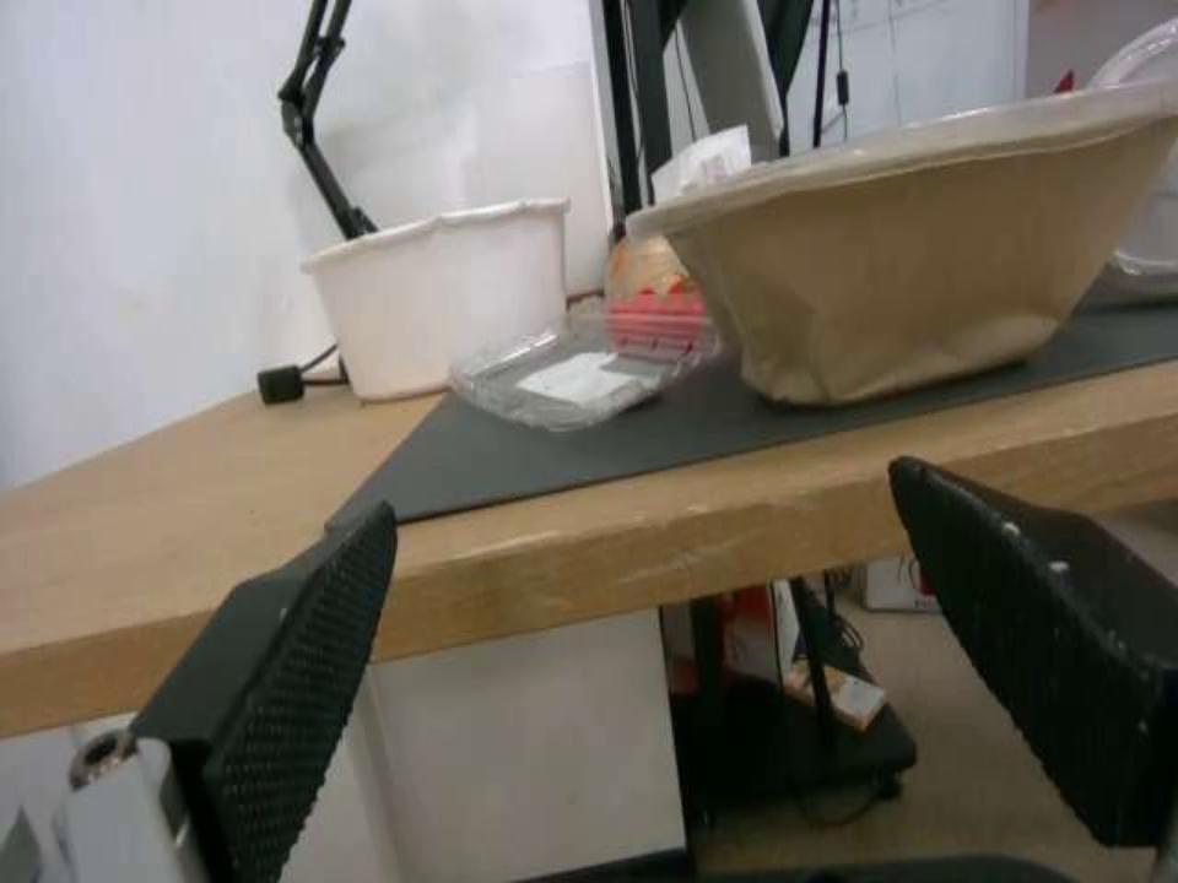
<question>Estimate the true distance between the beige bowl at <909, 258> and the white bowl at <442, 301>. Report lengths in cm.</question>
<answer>Straight line: 33 centimetres.</answer>
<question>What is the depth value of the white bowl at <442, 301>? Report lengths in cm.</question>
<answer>It's 44 centimetres away.</answer>
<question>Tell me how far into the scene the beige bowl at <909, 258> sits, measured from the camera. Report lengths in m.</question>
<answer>The beige bowl at <909, 258> sits about 0.19 metres away.</answer>
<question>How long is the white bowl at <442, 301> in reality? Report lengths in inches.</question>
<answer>Probably 7 inches.</answer>
